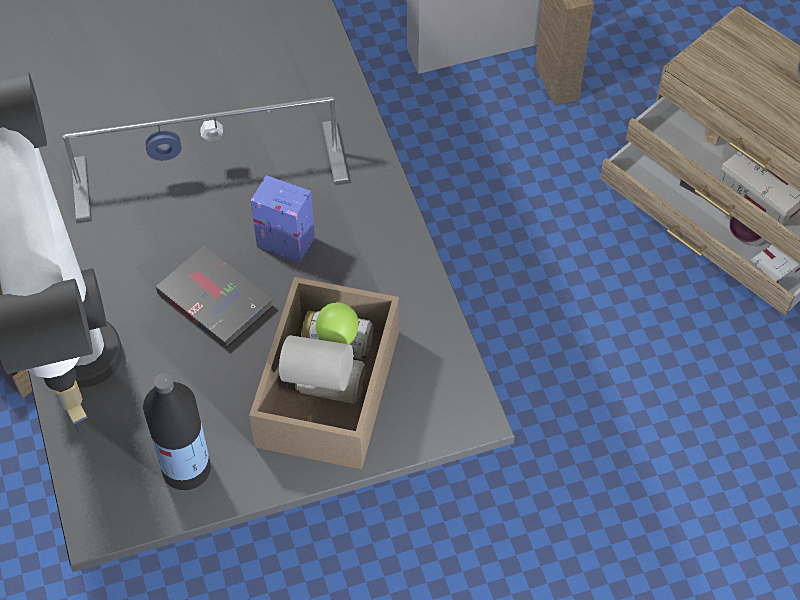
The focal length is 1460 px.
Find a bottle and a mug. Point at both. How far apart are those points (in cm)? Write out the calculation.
Bottle: at (177, 433), depth ≈ 242.9 cm
Mug: at (316, 362), depth ≈ 255.9 cm
Gap across the image ≈ 25.0 cm
Depth gap = 255.9 - 242.9 = 13.0 cm
Straight-line distance = √(gap across the image² + depth gap²) = √(25.0² + 13.0²) = 28.2 cm
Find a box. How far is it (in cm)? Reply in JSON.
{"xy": [283, 218], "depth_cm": 277.0}
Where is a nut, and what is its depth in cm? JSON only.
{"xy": [211, 130], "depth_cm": 289.6}
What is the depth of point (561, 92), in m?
4.229
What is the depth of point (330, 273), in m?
2.861
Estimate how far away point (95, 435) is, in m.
2.663
